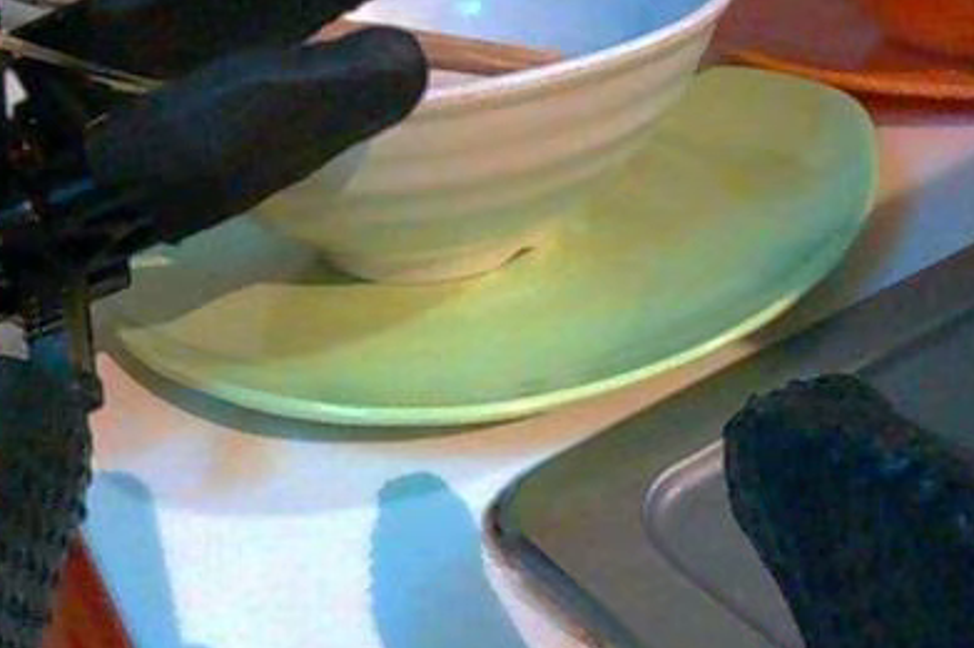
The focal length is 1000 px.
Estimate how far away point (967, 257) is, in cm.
24.0
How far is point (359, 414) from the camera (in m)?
0.206
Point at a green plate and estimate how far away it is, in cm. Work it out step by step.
Location: (746, 198)
Endpoints: (179, 381), (875, 161)
Size in pixels = sqrt((875 - 179)**2 + (381 - 161)**2) = 730 px
Real size ~ 18.7 cm
Distance = focal length * real size / size in pixels = 1000 * 18.7 / 730 = 25.6 cm
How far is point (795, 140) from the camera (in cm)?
27.9
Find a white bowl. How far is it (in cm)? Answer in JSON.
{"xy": [437, 200], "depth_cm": 21.8}
